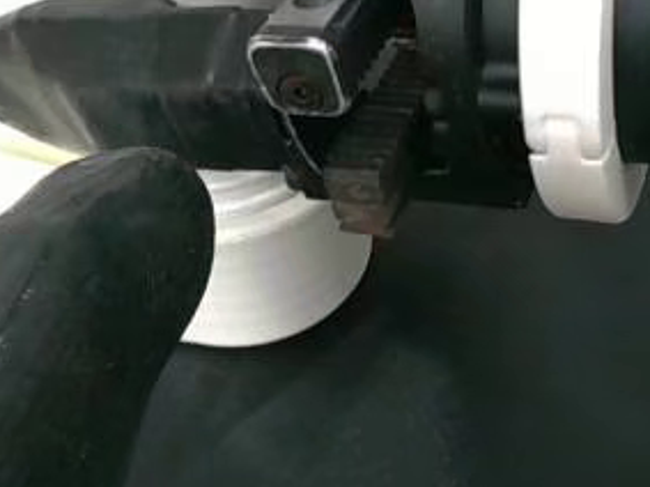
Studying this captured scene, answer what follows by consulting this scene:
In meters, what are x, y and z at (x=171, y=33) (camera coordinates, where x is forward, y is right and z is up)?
(0.132, -0.022, 0.030)

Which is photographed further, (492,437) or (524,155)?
(492,437)

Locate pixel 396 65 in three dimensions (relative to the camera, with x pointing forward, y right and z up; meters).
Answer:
(0.126, 0.010, 0.024)

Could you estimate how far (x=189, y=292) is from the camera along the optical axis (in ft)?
0.32

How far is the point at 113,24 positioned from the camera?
0.449 ft

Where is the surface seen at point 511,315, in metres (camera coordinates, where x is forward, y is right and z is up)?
(0.187, 0.037, -0.014)

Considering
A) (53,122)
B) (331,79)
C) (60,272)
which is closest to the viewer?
(60,272)

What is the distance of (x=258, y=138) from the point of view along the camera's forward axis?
13.0 centimetres

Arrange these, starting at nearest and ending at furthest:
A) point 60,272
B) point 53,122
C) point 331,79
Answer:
point 60,272, point 331,79, point 53,122

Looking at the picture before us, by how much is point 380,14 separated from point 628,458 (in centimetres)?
9.2

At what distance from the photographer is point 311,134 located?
0.12 m

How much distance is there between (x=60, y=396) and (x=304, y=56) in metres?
0.06

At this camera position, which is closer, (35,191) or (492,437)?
(35,191)

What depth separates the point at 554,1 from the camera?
0.10m

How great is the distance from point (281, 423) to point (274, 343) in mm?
18

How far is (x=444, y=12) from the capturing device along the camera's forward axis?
4.48 inches

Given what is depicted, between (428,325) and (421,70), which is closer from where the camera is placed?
(421,70)

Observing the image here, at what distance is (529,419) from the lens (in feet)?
0.56

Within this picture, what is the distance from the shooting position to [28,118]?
0.508 feet

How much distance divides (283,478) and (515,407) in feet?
0.14

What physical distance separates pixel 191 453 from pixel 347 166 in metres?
0.08

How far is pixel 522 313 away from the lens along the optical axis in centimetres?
18.7
